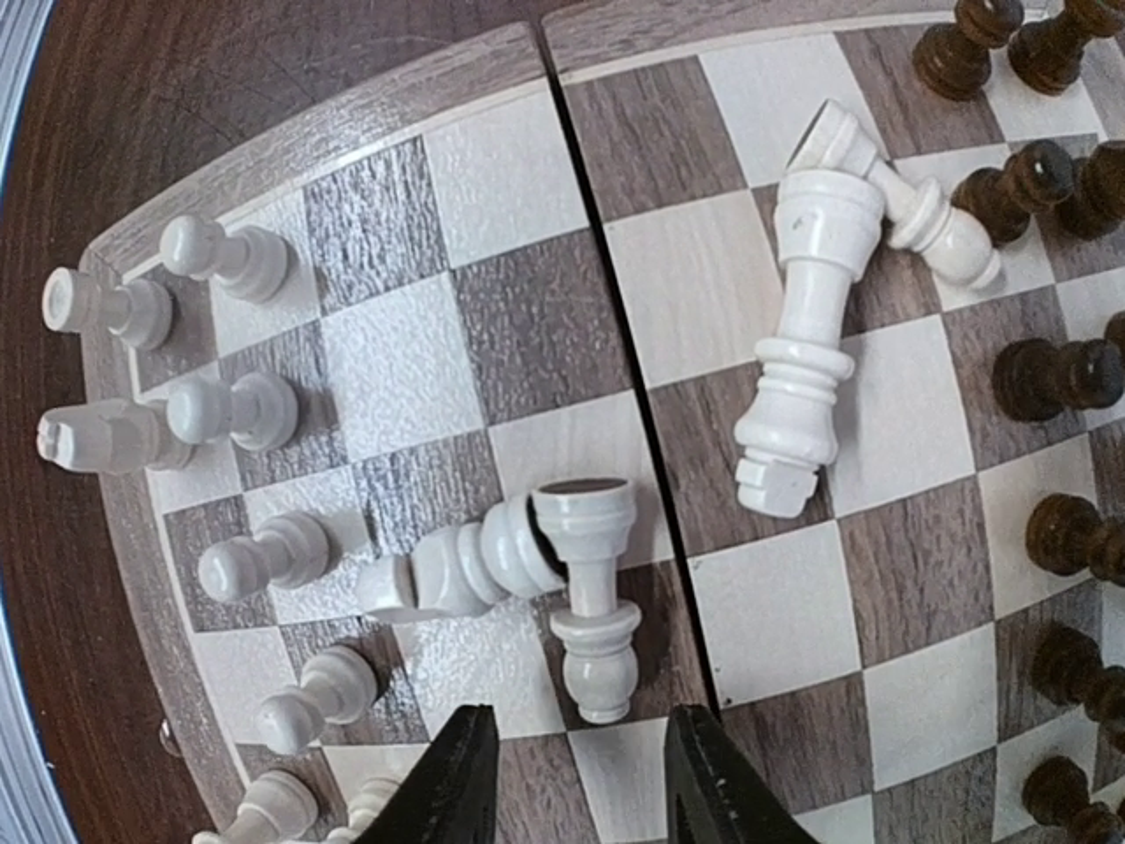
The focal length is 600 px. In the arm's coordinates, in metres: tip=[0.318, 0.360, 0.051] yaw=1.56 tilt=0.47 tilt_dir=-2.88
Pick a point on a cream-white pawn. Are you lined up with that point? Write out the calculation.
Cream-white pawn: pixel (248, 259)
Spot straight below the gripper: (583, 730)
Gap right in the picture ≈ -0.066 m
Gap up in the picture ≈ 0.088 m
Picture right, in the arm's axes = (cos(yaw), sin(yaw)) = (cos(1.56), sin(1.56)) = (0.011, 1.000)
Picture up, in the arm's axes = (-sin(yaw), cos(yaw)) = (-1.000, 0.011)
Move = gap right × picture right + gap up × picture up = -0.066 × (0.011, 1.000) + 0.088 × (-1.000, 0.011) = (-0.089, -0.065) m
New position = tip + move = (0.318, 0.360) + (-0.089, -0.065) = (0.229, 0.295) m
Distance to move = √((-0.089)² + (-0.065)²) = 0.110 m
Lined up (within 0.02 m)? 0.110 ≥ 0.02, so no
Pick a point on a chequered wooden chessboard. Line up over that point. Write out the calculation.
Chequered wooden chessboard: pixel (872, 623)
Spot straight below the gripper: (583, 730)
Gap right in the picture ≈ 0.053 m
Gap up in the picture ≈ 0.016 m
Picture right, in the arm's axes = (cos(yaw), sin(yaw)) = (cos(1.56), sin(1.56)) = (0.011, 1.000)
Picture up, in the arm's axes = (-sin(yaw), cos(yaw)) = (-1.000, 0.011)
Move = gap right × picture right + gap up × picture up = 0.053 × (0.011, 1.000) + 0.016 × (-1.000, 0.011) = (-0.015, 0.053) m
New position = tip + move = (0.318, 0.360) + (-0.015, 0.053) = (0.303, 0.413) m
Distance to move = √((-0.015)² + 0.053²) = 0.055 m
Lined up before the move (within 0.02 m)? 0.055 ≥ 0.02, so no
